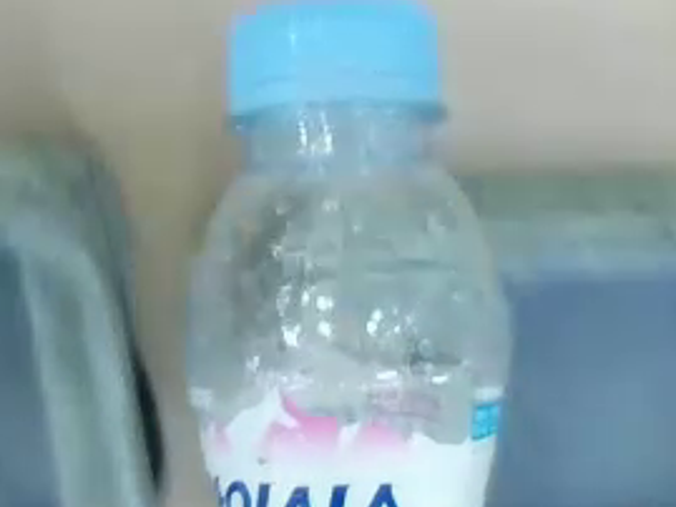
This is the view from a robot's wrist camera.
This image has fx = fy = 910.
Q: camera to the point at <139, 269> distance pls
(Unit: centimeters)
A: The depth is 34.1 cm.
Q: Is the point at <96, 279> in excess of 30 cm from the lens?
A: no
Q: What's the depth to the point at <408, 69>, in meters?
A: Approximately 0.121 m.
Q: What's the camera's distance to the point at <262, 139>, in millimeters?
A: I'd say 123 mm.
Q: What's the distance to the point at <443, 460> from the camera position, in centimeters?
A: The camera is 11.2 cm from the point at <443, 460>.
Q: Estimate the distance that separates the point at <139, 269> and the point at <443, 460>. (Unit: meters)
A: About 0.246 m, straight-line.
